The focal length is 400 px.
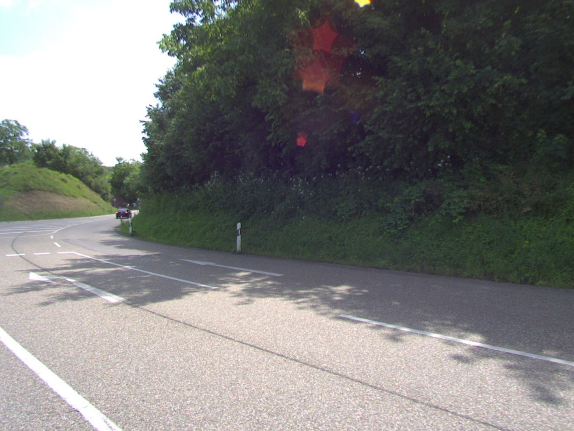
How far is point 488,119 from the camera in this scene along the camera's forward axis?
40.2ft

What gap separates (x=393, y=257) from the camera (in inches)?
430

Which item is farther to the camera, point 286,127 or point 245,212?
point 245,212

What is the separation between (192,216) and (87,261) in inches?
379

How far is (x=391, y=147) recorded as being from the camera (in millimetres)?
13344

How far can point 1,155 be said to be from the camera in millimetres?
77048

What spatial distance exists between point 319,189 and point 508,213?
6832mm

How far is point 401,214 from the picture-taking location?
11781 mm

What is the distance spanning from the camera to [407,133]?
41.0ft

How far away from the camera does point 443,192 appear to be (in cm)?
1166

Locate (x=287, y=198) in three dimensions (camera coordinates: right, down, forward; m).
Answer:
(0.02, -0.67, 16.15)

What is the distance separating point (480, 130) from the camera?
12586 mm

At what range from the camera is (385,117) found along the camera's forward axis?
13753 mm

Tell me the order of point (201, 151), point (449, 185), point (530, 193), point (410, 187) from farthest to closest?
point (201, 151)
point (410, 187)
point (449, 185)
point (530, 193)

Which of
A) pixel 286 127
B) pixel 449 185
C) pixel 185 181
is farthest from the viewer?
pixel 185 181

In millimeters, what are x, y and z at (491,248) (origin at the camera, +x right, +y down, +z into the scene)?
(4866, 761, 9688)

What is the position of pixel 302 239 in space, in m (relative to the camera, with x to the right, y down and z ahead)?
(0.51, 0.79, 13.65)

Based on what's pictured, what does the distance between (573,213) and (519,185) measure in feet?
4.70

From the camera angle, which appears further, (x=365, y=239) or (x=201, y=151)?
(x=201, y=151)

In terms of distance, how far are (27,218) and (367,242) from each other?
1942 inches

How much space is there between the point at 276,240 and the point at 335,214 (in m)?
2.30

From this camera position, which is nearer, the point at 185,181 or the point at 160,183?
the point at 185,181

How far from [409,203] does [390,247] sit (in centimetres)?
147
